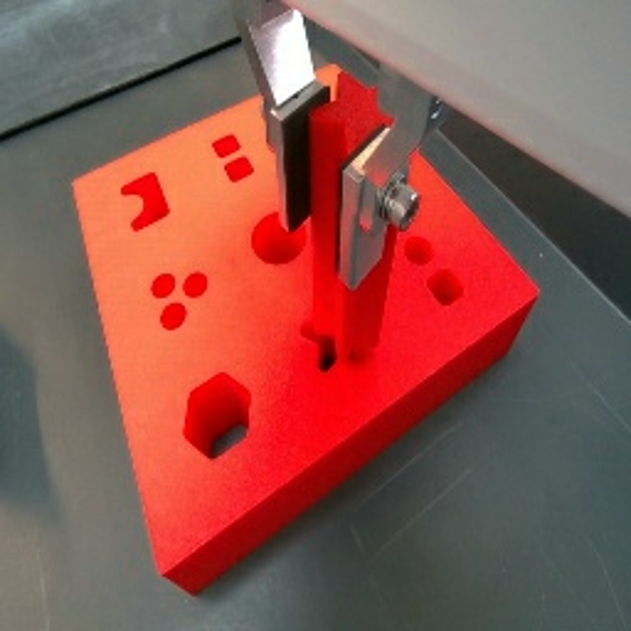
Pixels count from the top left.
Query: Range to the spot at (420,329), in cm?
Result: 21.4
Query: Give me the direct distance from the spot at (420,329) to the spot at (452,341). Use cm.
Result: 1.8
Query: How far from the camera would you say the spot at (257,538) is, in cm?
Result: 20.2
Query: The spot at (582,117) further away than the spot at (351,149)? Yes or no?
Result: No
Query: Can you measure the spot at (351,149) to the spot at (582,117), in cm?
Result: 7.4
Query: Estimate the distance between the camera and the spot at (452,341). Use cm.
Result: 21.0
